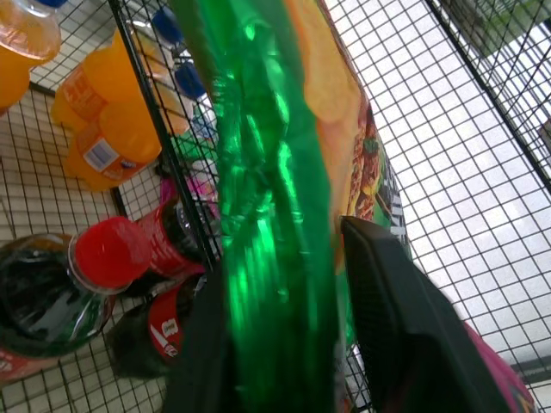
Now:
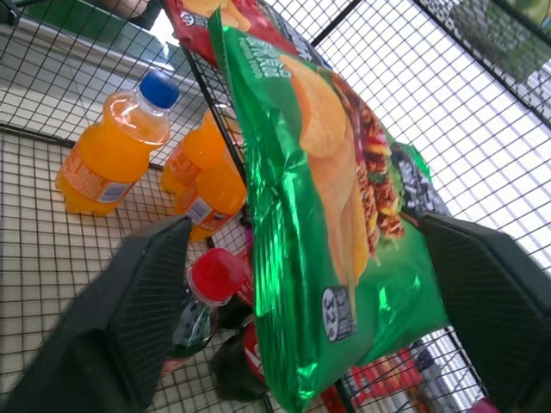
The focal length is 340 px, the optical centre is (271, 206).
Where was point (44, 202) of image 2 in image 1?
out of view
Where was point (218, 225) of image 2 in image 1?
[126, 175]
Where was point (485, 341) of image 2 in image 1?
on the gripper
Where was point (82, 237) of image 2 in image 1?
out of view
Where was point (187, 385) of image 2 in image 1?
[75, 365]
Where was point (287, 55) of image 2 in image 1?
out of view
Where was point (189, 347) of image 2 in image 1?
[72, 340]
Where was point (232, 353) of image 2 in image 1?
[135, 327]
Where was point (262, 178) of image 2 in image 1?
moved
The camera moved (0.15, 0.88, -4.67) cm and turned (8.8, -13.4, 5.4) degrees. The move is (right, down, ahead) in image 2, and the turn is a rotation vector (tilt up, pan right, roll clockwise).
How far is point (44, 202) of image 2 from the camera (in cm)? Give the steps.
Match in image 1: out of view, so can't triangulate
Depth ≈ 32.0 cm
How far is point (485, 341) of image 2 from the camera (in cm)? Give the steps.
Match in image 1: it moves with the camera, so can't triangulate
Depth ≈ 7.4 cm
